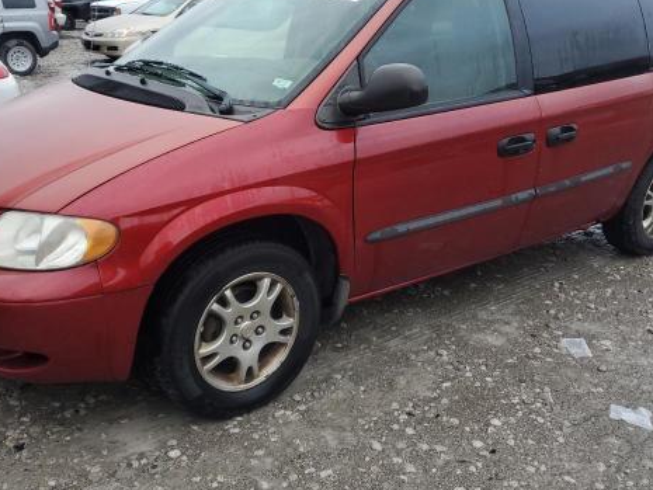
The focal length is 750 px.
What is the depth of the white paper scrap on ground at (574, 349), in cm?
360.2
